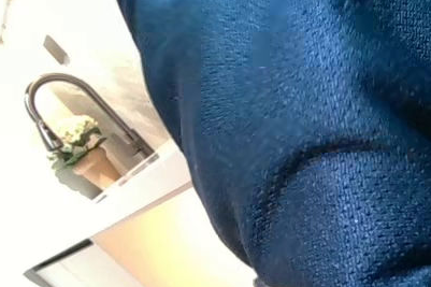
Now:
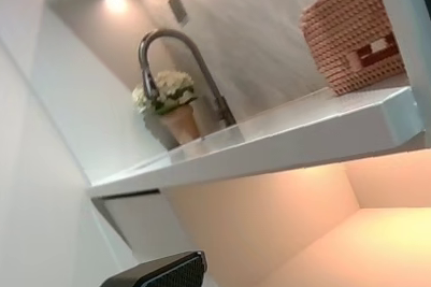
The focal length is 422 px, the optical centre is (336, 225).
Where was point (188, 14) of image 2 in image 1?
[68, 54]
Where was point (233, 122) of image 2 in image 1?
[151, 150]
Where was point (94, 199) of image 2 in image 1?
[27, 273]
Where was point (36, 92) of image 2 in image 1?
out of view
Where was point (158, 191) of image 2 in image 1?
[90, 242]
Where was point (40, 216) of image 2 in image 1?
out of view
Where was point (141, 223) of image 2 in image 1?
[83, 279]
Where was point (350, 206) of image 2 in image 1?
hidden
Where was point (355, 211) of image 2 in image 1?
hidden
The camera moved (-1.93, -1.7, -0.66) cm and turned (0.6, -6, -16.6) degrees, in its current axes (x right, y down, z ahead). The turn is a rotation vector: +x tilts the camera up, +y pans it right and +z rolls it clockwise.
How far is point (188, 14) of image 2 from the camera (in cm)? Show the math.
Same point in image 1: (68, 54)
Lens distortion: too large to triangulate
Depth by eye ~ 127.2 cm
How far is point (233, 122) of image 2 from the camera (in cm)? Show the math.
Same point in image 1: (151, 150)
Lens distortion: small
Corrected for the turn = (151, 150) rotated by (-0.6, 6, 16.6) degrees = (228, 116)
Parallax in y = 116 - 122 = -6 px, too small to triangulate
Depth by eye ~ 139.2 cm
